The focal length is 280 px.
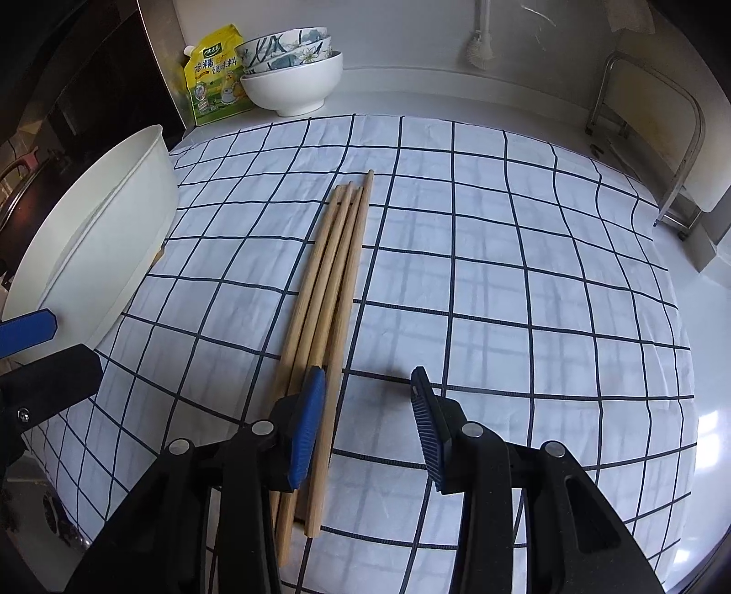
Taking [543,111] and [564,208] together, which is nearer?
[564,208]

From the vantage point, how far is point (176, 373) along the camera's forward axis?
0.448 ft

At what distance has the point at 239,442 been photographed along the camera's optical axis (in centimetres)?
6.9

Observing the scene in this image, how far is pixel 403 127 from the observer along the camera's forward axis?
8.27 inches

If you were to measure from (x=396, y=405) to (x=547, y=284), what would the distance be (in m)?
0.117

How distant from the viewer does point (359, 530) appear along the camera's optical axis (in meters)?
0.097

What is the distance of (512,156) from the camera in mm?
191

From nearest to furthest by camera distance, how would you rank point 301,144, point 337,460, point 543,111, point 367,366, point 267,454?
1. point 267,454
2. point 337,460
3. point 367,366
4. point 301,144
5. point 543,111

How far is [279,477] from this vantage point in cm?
6.4

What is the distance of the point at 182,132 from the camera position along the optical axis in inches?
13.25

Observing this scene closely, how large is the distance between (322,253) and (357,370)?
7.6 centimetres

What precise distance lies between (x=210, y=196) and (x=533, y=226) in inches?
10.78

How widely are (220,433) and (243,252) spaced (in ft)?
0.382

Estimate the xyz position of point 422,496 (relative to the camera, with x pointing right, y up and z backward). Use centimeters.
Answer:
(2.5, -8.1, -10.3)

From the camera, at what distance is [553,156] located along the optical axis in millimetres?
176

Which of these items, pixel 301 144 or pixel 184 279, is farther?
pixel 301 144

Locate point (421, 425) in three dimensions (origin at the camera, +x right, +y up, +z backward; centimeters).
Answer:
(2.1, -4.3, -9.9)

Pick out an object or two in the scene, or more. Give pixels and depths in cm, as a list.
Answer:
- checked cloth [503,273]: 15.3 cm
